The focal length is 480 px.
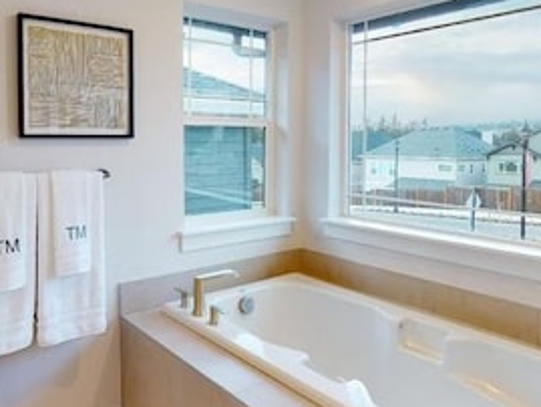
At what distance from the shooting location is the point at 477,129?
2216mm

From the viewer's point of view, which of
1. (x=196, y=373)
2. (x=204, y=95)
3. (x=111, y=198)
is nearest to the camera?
(x=196, y=373)

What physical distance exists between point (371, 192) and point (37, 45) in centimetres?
179

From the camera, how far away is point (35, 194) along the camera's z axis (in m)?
1.82

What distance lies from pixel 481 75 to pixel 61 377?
7.35ft

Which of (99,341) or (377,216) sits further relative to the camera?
(377,216)

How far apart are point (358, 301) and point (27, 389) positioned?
1.52 m

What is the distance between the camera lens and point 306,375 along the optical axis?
165cm

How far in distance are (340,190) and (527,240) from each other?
955 mm

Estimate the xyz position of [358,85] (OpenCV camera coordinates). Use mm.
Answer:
(472, -656, 2652)

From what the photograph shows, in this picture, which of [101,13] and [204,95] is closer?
[101,13]

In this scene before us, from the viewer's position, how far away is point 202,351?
73.9 inches

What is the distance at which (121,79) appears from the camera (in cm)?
204

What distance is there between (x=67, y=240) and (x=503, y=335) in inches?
70.3

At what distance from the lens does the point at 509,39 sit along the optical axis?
2.08 meters

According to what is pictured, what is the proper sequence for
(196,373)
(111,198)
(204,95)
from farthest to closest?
(204,95), (111,198), (196,373)

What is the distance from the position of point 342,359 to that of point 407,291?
461 millimetres

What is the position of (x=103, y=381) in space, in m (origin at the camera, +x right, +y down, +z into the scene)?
(-0.76, 0.78, 2.19)

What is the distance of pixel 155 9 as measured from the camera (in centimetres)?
213

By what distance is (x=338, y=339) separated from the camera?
98.9 inches

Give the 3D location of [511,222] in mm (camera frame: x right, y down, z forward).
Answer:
(1006, 68, 2155)

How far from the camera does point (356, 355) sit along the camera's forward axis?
2.42m
